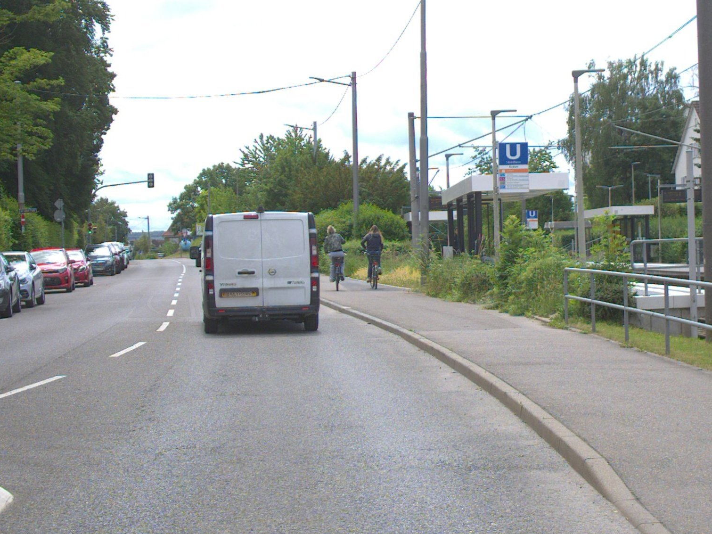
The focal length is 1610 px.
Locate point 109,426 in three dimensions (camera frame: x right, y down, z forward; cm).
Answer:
(-198, 127, 1299)

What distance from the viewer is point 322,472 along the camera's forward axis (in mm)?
10391

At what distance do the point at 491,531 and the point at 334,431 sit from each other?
13.9 feet

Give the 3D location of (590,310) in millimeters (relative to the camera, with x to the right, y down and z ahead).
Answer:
(3813, 710, 26166)

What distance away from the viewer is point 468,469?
10.5m

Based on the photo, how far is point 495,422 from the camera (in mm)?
12962

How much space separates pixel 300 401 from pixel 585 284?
14516mm

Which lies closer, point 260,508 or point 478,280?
point 260,508

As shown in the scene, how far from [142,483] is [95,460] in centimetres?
115

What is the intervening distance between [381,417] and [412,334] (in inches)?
432

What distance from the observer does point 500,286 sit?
3553 centimetres

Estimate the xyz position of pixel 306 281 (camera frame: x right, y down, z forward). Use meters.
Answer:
(-0.77, 0.21, 24.91)

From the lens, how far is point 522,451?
36.6 ft

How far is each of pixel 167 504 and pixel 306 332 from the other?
54.2 feet

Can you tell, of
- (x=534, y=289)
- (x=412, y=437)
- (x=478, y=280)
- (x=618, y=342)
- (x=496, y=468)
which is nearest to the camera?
(x=496, y=468)

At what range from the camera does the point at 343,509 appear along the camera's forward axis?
29.5ft

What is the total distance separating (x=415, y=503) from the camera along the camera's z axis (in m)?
9.27

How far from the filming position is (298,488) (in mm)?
9707

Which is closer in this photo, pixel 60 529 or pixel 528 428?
pixel 60 529

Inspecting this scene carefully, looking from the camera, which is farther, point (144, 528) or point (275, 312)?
point (275, 312)

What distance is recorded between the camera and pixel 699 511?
8633 mm

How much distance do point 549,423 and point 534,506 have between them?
2.99 m

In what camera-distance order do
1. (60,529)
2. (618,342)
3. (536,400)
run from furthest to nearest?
(618,342) > (536,400) > (60,529)
